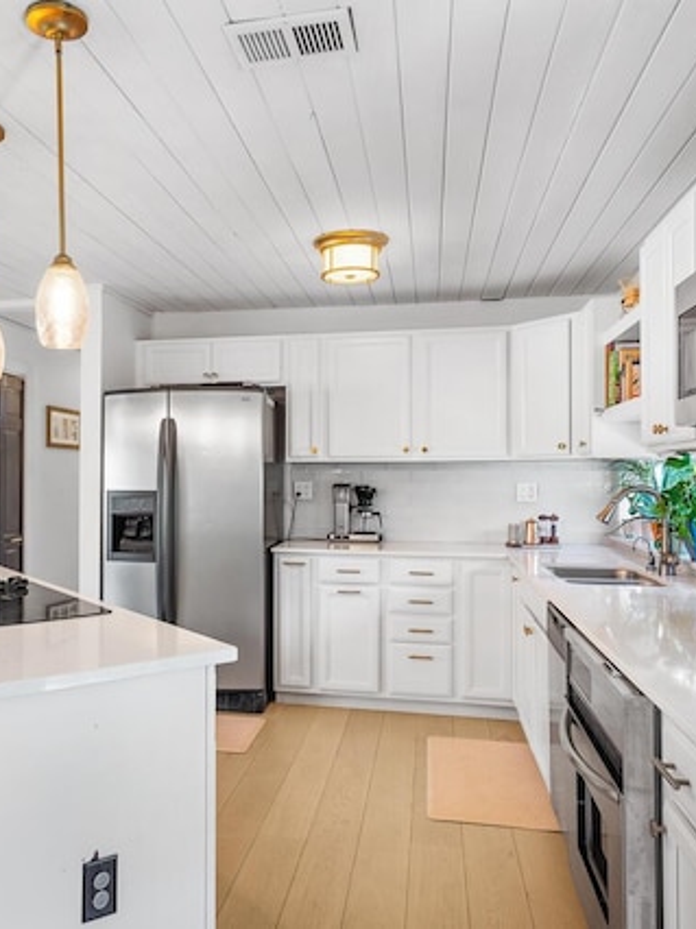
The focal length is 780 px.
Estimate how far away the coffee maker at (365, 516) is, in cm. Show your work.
Opposite edges: (367, 484), (365, 538)
Actual span ~ 33.1 cm
Span in pixels = sqrt((367 - 365)**2 + (538 - 484)**2) = 54 px
Distance from the camera = focal length * actual span / span in pixels = 780 * 33.1 / 54 = 478.1 cm
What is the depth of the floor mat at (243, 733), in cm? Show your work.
Opposite edges: (216, 724), (264, 724)
Actual span ~ 24.3 cm
Span in pixels = 264 - 216 = 48 px
Distance from the camera = focal length * actual span / span in pixels = 780 * 24.3 / 48 = 394.9 cm
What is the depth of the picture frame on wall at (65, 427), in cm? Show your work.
Opposite edges: (63, 407), (63, 449)
Actual span ~ 33.2 cm
Span in pixels = 449 - 407 = 42 px
Distance from the camera = focal length * actual span / span in pixels = 780 * 33.2 / 42 = 616.6 cm
